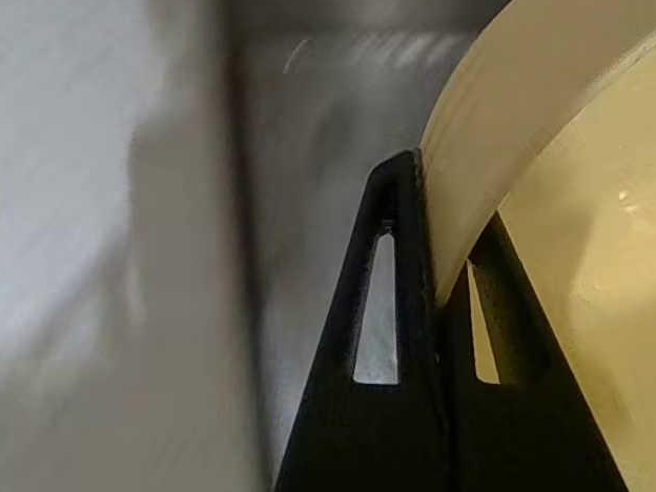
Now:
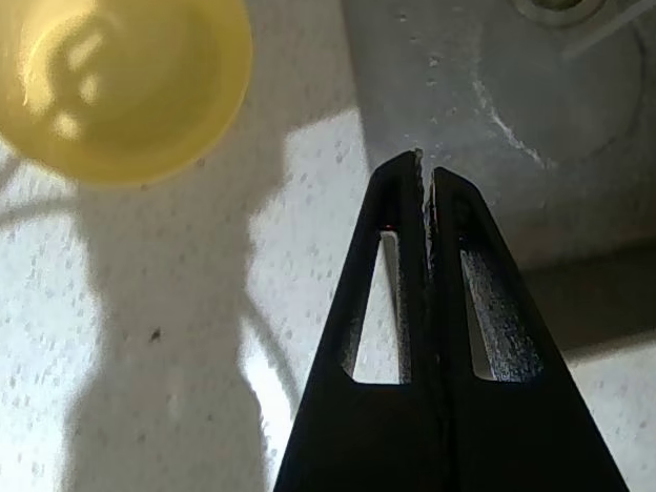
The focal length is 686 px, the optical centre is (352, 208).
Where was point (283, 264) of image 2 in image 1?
out of view
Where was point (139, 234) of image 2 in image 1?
out of view
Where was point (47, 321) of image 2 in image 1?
out of view
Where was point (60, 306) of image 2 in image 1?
out of view
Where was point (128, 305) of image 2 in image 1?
out of view
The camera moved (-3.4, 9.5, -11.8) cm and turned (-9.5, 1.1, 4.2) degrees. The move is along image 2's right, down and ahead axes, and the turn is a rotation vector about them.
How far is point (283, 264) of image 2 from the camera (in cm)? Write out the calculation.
Same point in image 1: out of view, so can't triangulate
Depth ≈ 35.4 cm
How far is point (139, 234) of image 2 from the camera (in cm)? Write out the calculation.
Same point in image 1: out of view, so can't triangulate
Depth ≈ 33.9 cm
